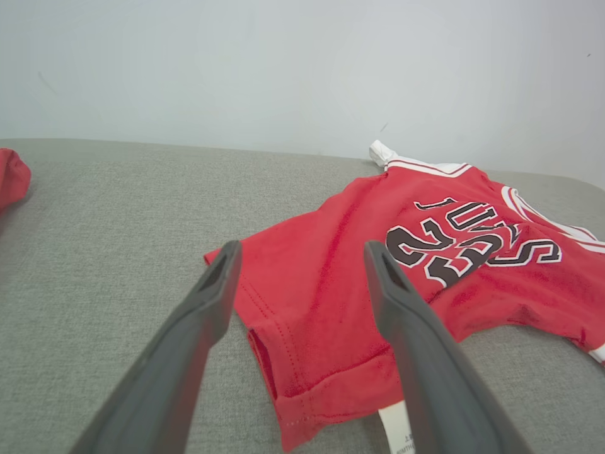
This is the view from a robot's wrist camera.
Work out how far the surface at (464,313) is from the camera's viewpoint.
21.6 centimeters.

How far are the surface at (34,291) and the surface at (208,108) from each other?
39.4 centimeters.

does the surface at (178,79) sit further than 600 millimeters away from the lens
No.

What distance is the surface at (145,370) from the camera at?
6.2 centimeters.

